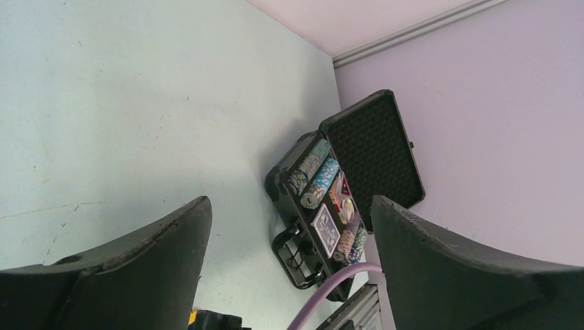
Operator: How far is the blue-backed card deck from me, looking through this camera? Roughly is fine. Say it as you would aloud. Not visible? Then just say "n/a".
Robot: Six hundred five millimetres
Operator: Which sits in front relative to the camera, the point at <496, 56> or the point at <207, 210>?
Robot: The point at <207, 210>
